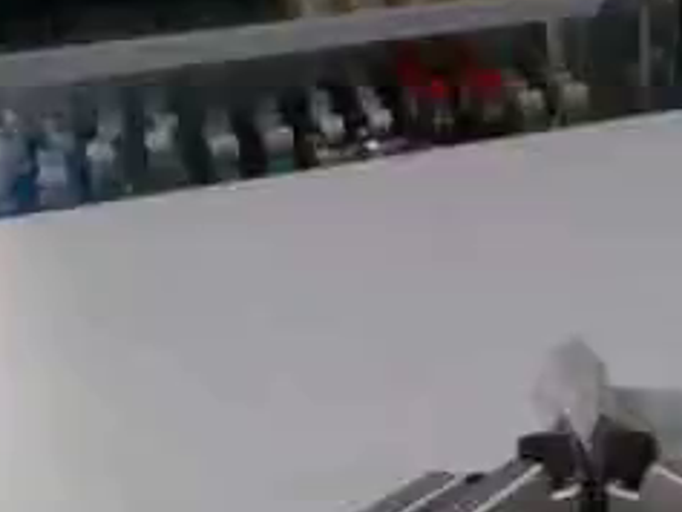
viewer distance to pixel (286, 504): 30.1 centimetres
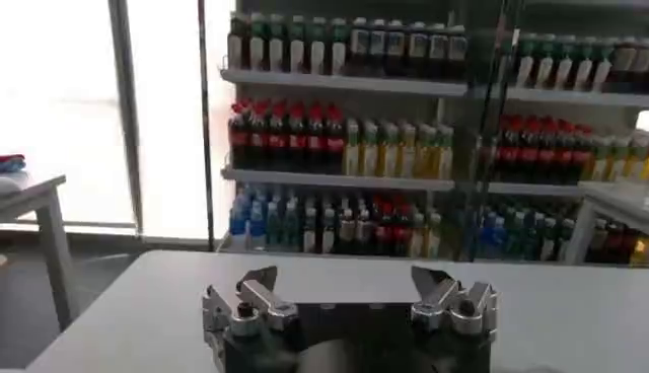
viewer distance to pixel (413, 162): 128.3 centimetres
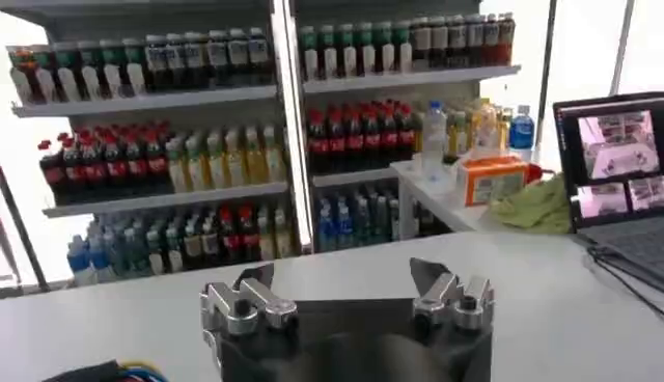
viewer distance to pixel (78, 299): 55.2 centimetres
